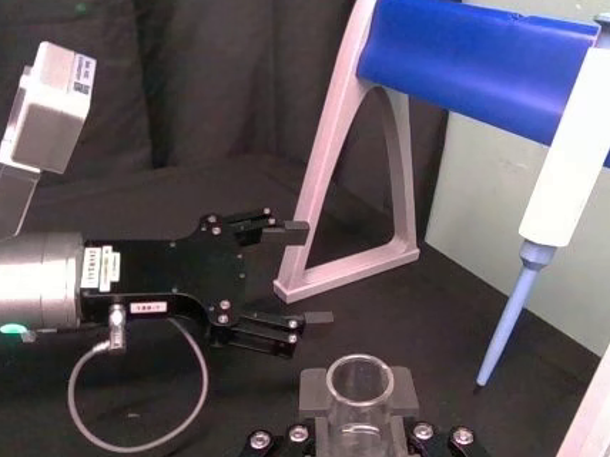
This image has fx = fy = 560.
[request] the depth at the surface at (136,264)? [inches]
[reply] 13.5 inches.
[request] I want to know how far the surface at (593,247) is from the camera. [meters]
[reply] 0.783 meters.
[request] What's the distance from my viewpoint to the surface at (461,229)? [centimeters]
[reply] 100.1 centimeters.
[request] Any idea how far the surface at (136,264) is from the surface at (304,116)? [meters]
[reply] 0.562 meters.
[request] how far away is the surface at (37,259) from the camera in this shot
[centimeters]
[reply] 31.8 centimeters.
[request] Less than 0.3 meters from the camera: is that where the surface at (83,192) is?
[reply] No.
